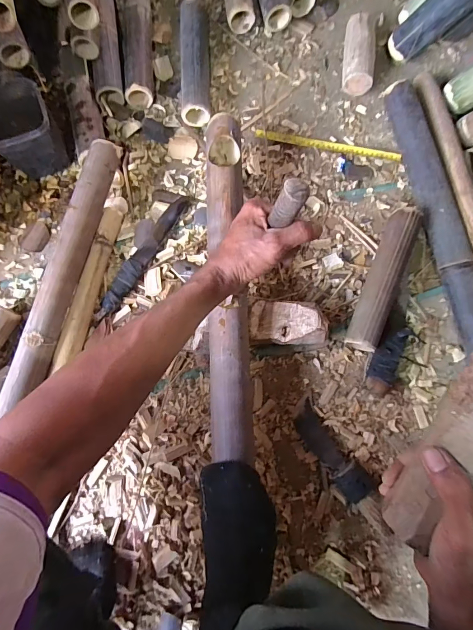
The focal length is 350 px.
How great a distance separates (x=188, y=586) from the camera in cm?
55.1

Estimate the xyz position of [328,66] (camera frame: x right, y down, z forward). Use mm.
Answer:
(194, -528, 747)

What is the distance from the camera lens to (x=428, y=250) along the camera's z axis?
67.8cm

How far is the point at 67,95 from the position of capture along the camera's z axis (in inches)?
26.21

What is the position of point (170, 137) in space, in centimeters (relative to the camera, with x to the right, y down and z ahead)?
(-13.2, -35.3, 68.9)

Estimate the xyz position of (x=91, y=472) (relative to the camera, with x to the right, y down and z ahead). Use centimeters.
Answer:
(-23.9, 25.8, 57.6)

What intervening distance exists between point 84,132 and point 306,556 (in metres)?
0.822

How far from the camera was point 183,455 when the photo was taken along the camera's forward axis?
58.6cm

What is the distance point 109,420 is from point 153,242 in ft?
1.389

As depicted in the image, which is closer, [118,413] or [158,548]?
[118,413]

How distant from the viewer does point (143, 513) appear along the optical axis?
566 mm

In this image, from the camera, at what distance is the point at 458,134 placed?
26.96 inches

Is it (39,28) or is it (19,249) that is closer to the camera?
(19,249)

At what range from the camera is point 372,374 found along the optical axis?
0.610 meters

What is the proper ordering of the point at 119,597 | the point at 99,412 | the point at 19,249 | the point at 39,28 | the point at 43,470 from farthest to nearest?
1. the point at 39,28
2. the point at 19,249
3. the point at 119,597
4. the point at 99,412
5. the point at 43,470

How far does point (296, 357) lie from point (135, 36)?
0.702 m

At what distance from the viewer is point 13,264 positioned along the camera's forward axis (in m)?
0.643

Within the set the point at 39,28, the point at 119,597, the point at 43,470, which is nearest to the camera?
the point at 43,470

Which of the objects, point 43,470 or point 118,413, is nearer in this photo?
point 43,470

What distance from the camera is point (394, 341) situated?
0.611 metres

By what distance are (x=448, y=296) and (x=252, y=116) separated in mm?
517

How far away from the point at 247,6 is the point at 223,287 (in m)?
0.696

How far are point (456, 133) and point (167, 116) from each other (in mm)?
562
